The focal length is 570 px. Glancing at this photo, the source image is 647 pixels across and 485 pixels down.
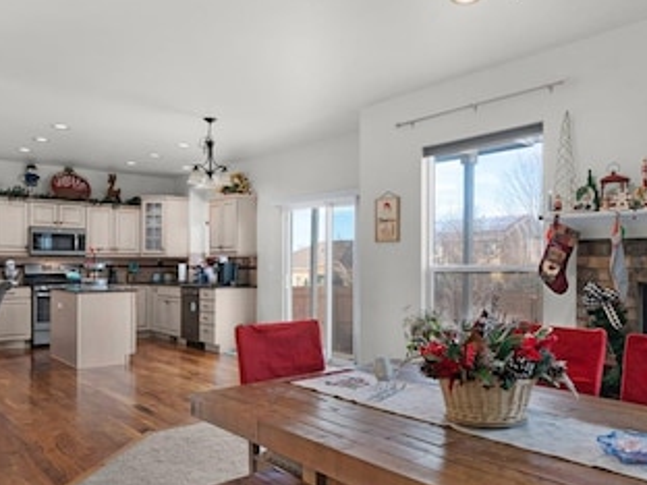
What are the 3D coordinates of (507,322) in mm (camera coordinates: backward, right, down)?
(-1692, 577, 250)

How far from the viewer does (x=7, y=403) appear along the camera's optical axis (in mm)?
5156

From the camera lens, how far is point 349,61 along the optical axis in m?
4.25

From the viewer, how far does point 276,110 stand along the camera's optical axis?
18.7 feet

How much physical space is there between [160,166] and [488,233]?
6052mm

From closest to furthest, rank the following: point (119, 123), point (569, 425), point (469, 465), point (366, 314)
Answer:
1. point (469, 465)
2. point (569, 425)
3. point (366, 314)
4. point (119, 123)

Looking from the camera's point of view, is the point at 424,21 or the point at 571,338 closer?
the point at 571,338

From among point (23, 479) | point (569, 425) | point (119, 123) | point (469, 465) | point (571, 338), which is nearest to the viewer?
point (469, 465)

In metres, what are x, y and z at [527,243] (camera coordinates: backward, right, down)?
(-4.09, 1.55, 0.01)

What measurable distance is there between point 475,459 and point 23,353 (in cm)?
793

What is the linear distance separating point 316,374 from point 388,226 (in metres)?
2.69

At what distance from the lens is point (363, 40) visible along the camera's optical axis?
3855mm

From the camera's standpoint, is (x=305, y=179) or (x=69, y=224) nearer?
(x=305, y=179)

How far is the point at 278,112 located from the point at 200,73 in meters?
1.26

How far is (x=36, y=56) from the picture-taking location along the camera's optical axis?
441 cm

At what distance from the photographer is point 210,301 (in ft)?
26.0

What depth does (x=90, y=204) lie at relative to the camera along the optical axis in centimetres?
914

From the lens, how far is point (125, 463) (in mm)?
3572

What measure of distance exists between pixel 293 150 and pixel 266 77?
2.75m

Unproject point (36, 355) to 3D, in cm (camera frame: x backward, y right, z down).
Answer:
(-780, -366, 149)

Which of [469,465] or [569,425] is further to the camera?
[569,425]

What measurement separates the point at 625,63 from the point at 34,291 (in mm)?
7882

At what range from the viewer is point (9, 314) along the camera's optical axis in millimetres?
8297
